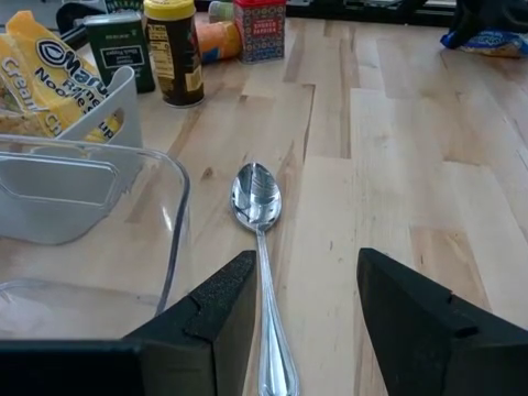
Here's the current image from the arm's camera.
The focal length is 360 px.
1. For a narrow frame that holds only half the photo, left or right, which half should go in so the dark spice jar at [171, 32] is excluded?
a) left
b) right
b) right
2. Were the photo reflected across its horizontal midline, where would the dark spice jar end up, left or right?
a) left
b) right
a) left
